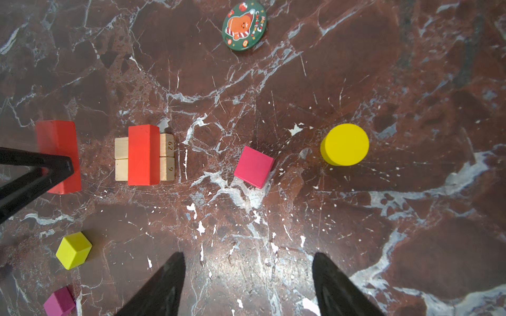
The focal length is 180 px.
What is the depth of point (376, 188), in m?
0.155
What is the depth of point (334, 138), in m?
0.138
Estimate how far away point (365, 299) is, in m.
0.063
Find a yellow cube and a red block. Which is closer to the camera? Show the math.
Yellow cube: at (74, 248), depth ≈ 22.9 cm
Red block: at (143, 134), depth ≈ 19.0 cm
Depths: 19.0 < 22.9
Closer to the camera: red block
